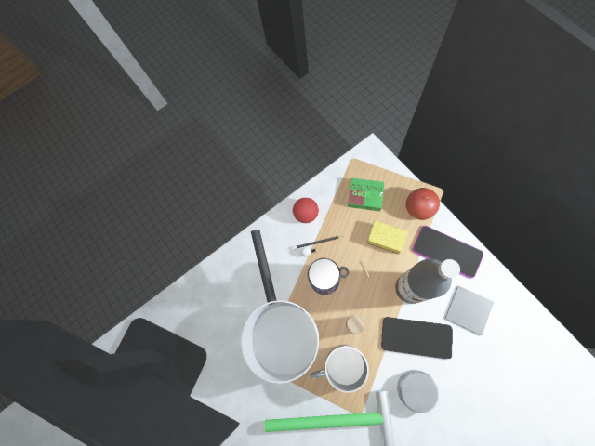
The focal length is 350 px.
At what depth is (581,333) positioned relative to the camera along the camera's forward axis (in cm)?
112.6

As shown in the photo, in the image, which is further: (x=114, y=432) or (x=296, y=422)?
(x=296, y=422)

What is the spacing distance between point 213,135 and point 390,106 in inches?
37.07

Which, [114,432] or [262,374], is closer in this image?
[114,432]

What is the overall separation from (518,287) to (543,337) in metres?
0.119

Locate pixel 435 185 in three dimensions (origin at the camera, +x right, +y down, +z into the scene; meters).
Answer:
(0.507, -0.138, 1.302)

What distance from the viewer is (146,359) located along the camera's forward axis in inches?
30.68

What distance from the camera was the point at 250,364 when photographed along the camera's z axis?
0.768 m

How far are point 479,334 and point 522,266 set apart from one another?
48.9 centimetres

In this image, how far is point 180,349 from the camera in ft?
2.836

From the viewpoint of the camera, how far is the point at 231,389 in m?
0.837

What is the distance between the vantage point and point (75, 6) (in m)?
1.330

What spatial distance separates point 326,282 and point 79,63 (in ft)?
7.222

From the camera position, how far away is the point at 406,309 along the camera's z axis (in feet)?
2.793

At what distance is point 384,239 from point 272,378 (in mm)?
412

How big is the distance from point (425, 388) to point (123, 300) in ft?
4.703

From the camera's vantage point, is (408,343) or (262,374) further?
(408,343)

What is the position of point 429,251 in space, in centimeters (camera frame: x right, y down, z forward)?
(32.6, 7.0, 87.7)

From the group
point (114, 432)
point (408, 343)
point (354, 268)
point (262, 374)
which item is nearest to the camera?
point (114, 432)

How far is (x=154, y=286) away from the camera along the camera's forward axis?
5.535 feet

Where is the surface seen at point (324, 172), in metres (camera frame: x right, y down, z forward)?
(0.075, -0.139, 0.972)

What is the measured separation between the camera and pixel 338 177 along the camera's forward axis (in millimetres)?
965

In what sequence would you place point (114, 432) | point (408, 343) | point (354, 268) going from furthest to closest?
point (354, 268), point (408, 343), point (114, 432)
